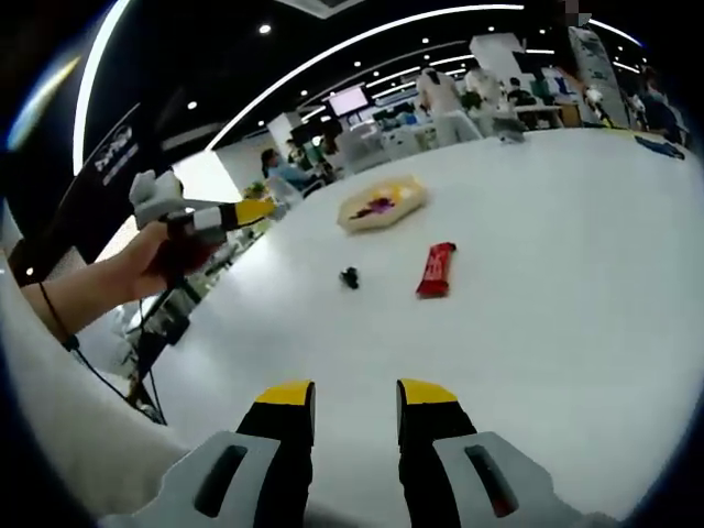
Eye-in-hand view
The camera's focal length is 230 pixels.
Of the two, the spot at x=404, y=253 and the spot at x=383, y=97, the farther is the spot at x=383, y=97.
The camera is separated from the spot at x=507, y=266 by 8.5 in.
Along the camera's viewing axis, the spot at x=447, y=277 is 9.7 in out.
